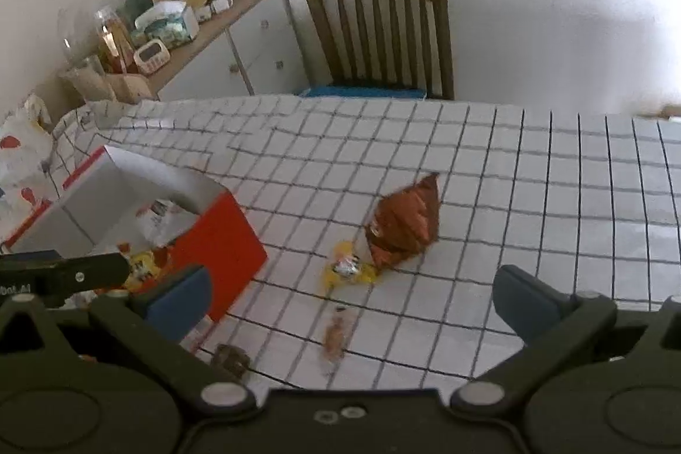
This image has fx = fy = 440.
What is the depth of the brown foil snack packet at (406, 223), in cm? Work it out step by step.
Real size ≈ 7.3 cm
Endpoints: (368, 242), (439, 207)
Apparent size = √((439 − 368)² + (242 − 207)²) = 79 px
Distance from the camera = focal length × real size / apparent size = 440 × 7.3 / 79 = 40.7 cm
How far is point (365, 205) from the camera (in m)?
0.481
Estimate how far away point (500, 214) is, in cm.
43.0
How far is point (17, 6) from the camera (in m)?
0.753
